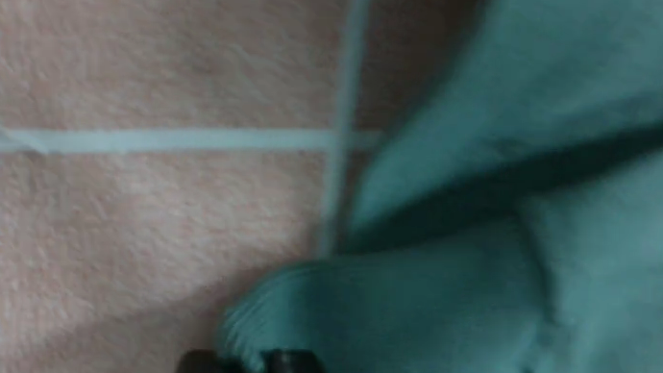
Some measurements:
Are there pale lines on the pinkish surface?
Yes, pale lines cross it.
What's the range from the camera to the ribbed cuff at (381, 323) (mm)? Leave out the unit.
131
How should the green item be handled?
Pinch an edge and lift gently.
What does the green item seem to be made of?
It seems to be made of soft fabric.
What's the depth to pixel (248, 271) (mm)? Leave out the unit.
128
